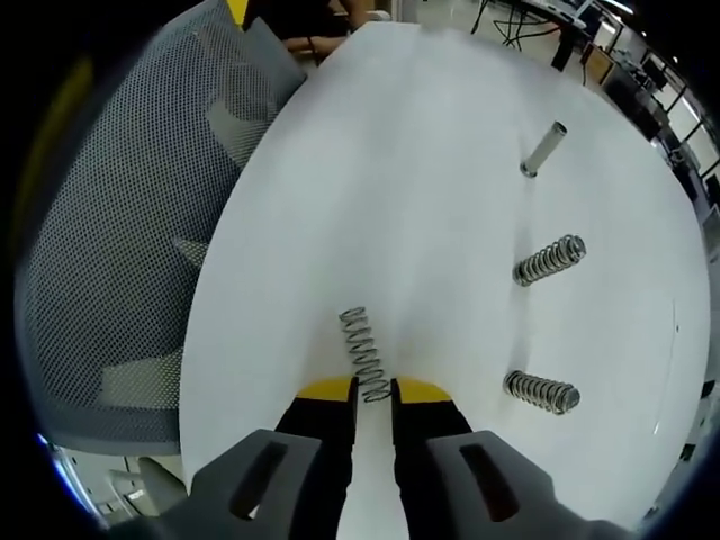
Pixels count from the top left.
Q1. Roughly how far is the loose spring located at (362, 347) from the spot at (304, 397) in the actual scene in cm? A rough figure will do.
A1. About 5 centimetres, straight-line.

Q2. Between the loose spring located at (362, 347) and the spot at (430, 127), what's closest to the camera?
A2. The loose spring located at (362, 347) sits closer.

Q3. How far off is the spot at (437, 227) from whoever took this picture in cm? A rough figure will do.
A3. It's about 15 centimetres away.

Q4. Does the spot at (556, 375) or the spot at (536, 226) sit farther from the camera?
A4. I'd go with the spot at (536, 226).

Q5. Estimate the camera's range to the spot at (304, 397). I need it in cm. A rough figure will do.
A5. Around 9 centimetres.

